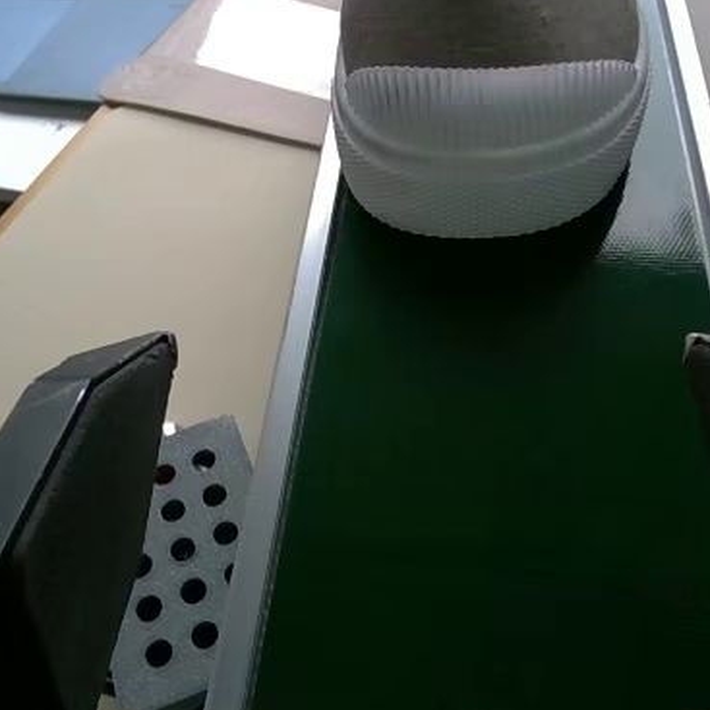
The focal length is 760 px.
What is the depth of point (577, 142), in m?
0.152
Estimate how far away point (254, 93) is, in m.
0.293
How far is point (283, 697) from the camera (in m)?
0.114
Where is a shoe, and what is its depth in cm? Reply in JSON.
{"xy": [492, 88], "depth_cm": 14.7}
